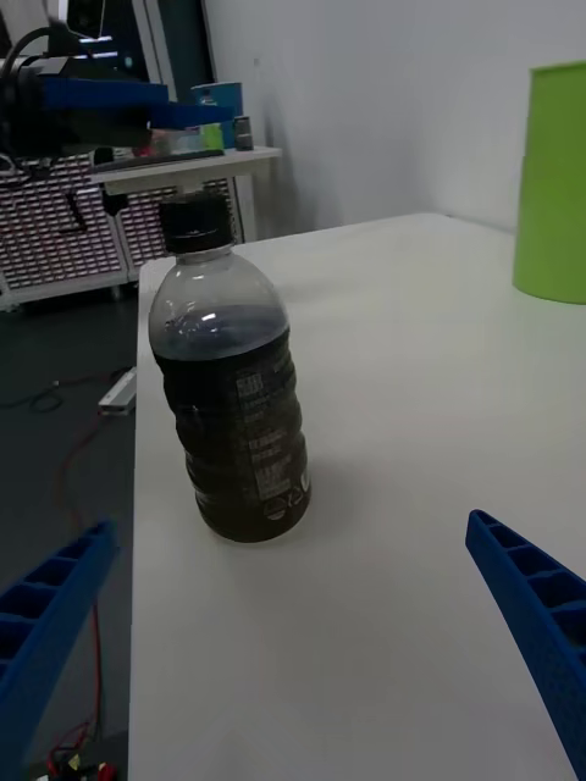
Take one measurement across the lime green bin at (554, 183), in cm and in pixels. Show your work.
True size ~ 22.5 cm
Edge pixels: (549, 66), (549, 299)
Apparent size = 299 - 66 = 233 px
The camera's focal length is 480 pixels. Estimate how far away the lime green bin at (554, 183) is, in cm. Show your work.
Distance from the camera = focal length * true size / apparent size = 480 * 22.5 / 233 = 46.4 cm
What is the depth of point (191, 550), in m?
0.271
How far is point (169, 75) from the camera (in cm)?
329.8
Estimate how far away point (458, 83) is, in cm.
83.3
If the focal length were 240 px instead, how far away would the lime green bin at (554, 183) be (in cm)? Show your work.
Distance from the camera = focal length * true size / apparent size = 240 * 22.5 / 233 = 23.2 cm
